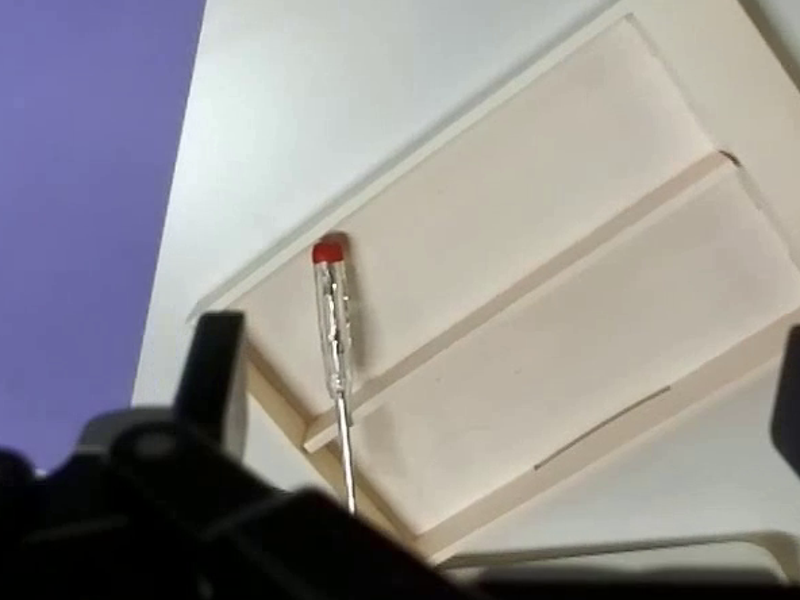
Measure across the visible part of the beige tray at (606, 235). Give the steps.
Actual size: about 18.3 cm
Edge pixels: (446, 127), (649, 431)
Apparent size = sqrt((649 - 446)^2 + (431 - 127)^2) = 366 px
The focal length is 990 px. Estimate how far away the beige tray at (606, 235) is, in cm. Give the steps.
Depth = focal length * actual size / apparent size = 990 * 18.3 / 366 = 49.5 cm
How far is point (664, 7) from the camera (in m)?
0.419
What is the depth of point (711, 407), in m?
0.504
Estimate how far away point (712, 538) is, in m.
0.528
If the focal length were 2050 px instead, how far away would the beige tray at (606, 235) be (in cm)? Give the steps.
Depth = focal length * actual size / apparent size = 2050 * 18.3 / 366 = 102.5 cm
